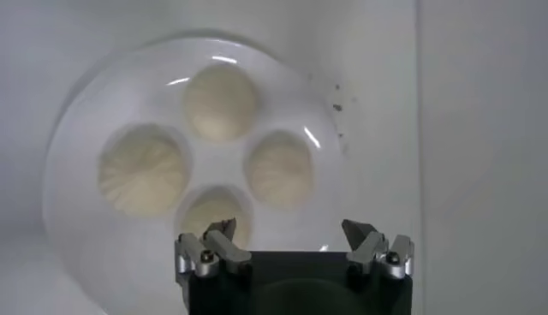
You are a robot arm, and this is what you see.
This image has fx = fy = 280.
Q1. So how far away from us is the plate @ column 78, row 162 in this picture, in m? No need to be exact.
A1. 0.26 m

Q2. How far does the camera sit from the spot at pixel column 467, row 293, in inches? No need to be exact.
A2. 16 in

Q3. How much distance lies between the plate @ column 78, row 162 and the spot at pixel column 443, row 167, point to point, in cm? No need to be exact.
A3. 46 cm

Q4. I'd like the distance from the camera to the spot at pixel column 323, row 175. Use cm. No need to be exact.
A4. 36 cm

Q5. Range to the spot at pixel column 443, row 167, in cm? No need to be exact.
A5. 42 cm

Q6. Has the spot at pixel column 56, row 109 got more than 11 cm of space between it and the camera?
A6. yep

